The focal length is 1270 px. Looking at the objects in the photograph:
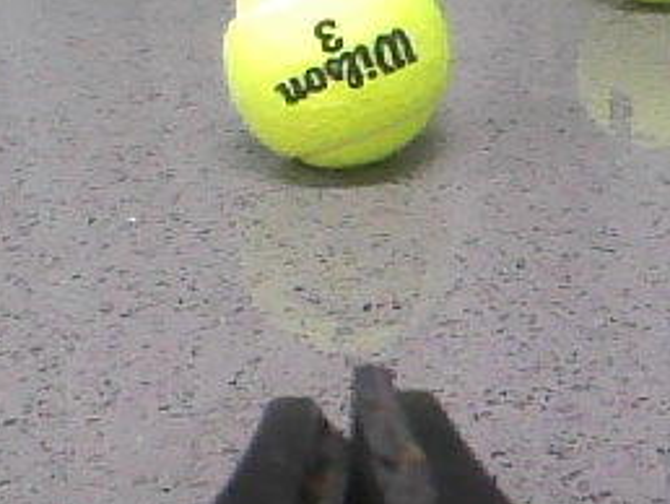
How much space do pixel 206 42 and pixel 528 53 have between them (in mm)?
131

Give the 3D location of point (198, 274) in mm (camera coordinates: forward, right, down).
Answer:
(336, -36, 6)

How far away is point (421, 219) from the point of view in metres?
0.358

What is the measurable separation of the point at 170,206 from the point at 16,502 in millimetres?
137

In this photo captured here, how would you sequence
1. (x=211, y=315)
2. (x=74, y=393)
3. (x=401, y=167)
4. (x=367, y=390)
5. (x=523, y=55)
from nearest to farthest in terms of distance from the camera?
(x=367, y=390), (x=74, y=393), (x=211, y=315), (x=401, y=167), (x=523, y=55)

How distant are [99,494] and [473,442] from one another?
7.6cm

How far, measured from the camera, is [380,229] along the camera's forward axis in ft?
1.163

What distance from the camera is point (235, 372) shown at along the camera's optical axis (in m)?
0.291

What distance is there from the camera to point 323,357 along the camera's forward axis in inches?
11.61

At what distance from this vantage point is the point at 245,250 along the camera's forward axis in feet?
1.138

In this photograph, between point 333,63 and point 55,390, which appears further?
point 333,63

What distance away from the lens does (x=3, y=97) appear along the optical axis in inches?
18.47

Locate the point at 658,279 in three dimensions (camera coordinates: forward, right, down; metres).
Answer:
(0.322, 0.082, 0.007)

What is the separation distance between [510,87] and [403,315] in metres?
0.167

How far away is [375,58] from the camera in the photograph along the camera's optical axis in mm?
359

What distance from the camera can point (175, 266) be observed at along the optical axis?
33.9 cm

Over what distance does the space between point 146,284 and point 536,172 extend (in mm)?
126

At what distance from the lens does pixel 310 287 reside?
0.326 metres

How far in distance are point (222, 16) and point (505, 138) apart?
7.43 inches

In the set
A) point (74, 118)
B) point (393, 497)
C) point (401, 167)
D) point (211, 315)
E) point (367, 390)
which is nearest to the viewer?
point (393, 497)

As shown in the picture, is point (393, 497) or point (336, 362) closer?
point (393, 497)

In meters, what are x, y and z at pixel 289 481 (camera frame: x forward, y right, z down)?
(0.102, -0.004, 0.018)

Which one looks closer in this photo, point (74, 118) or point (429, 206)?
point (429, 206)
